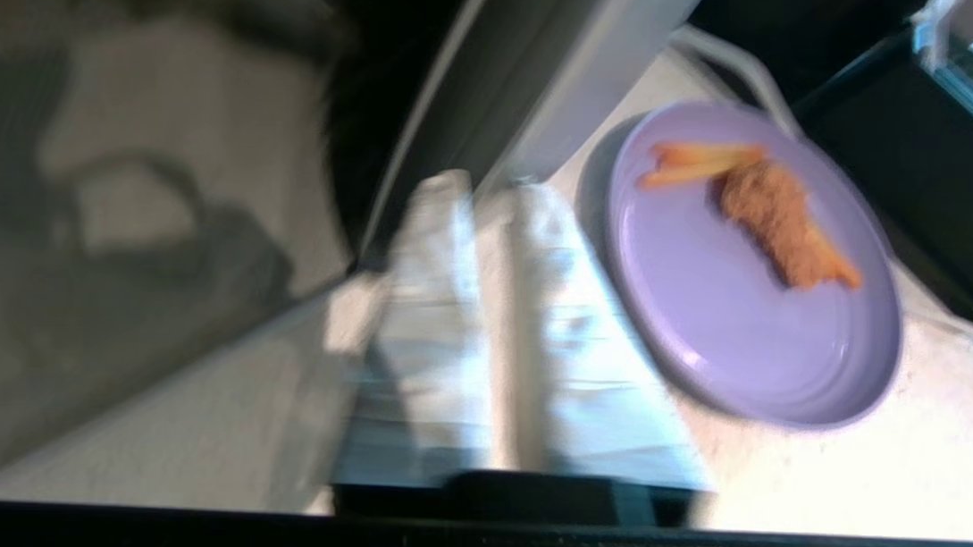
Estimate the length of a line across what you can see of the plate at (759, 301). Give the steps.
Real size ≈ 19.8 cm
Endpoints: (719, 104), (784, 425)
Size in the image = sqrt((784 - 719)^2 + (425 - 104)^2) = 328 px
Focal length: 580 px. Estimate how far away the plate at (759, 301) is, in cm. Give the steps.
Depth = focal length * real size / size in the image = 580 * 19.8 / 328 = 35.0 cm
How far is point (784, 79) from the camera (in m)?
0.410
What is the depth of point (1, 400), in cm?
21.2
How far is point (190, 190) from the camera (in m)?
0.260
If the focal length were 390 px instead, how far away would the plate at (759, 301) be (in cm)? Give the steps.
Depth = focal length * real size / size in the image = 390 * 19.8 / 328 = 23.5 cm
